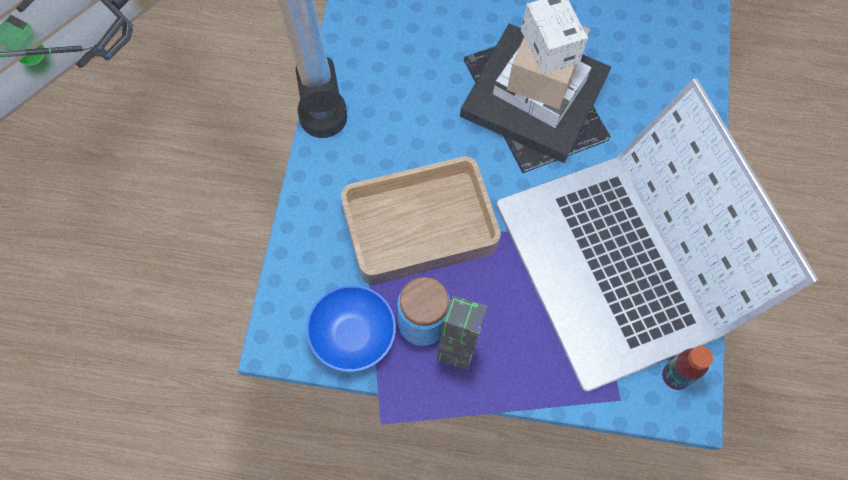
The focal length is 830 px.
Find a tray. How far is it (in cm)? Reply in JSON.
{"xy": [420, 220], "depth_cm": 131.6}
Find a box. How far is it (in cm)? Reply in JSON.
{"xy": [460, 331], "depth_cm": 106.2}
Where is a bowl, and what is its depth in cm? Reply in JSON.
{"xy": [351, 328], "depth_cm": 124.7}
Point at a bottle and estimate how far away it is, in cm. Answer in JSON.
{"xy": [687, 367], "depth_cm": 114.7}
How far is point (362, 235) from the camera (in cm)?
130.4
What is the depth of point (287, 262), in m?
1.29
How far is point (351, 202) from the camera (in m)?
1.32
